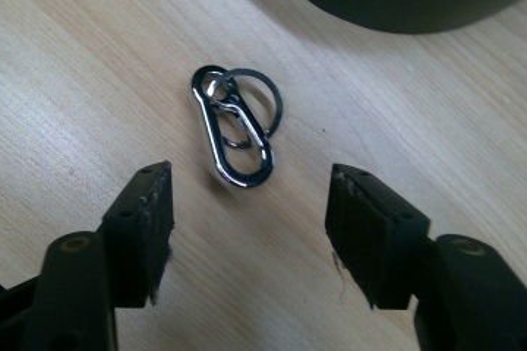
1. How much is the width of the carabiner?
To grasp the carabiner, the gripper must open about 1.2 in.
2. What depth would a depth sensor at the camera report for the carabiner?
The carabiner lies at roughly 4.6 in from the camera.
